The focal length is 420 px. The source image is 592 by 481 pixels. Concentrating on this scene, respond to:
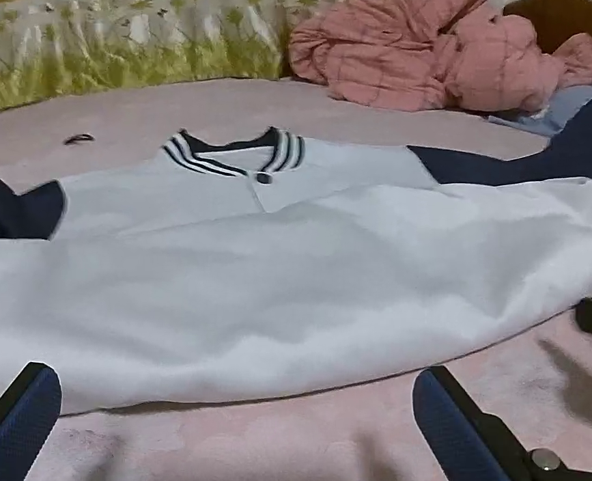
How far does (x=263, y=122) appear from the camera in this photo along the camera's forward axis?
706 mm

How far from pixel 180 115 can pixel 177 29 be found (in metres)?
0.499

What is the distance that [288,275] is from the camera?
24.0cm

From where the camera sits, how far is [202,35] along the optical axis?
3.575 ft

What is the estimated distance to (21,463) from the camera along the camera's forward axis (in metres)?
0.070

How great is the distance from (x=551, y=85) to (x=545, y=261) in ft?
2.567

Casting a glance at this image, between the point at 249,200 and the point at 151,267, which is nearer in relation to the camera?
the point at 151,267

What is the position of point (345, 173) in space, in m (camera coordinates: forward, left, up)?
(0.494, -0.059, 0.079)

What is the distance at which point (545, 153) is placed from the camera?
1.512ft

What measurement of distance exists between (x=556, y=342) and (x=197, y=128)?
1.960 feet

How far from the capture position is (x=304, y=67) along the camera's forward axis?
111.4cm

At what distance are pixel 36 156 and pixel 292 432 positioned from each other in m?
0.586

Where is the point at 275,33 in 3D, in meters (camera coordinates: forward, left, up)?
(1.112, 0.043, 0.596)

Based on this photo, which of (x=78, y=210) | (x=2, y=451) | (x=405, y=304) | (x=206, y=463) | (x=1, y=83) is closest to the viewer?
(x=2, y=451)

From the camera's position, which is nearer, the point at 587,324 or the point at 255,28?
the point at 587,324

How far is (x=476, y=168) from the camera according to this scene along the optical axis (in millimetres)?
494

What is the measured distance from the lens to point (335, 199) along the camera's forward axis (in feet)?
1.093

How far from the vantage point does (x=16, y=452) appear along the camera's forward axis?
6.8cm

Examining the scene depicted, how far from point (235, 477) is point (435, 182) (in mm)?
426

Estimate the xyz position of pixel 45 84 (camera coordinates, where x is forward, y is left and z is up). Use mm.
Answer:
(991, 704, 459)

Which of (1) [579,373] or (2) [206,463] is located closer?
(2) [206,463]

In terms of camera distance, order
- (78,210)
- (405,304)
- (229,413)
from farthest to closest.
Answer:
(78,210), (405,304), (229,413)

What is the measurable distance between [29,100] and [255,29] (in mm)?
688
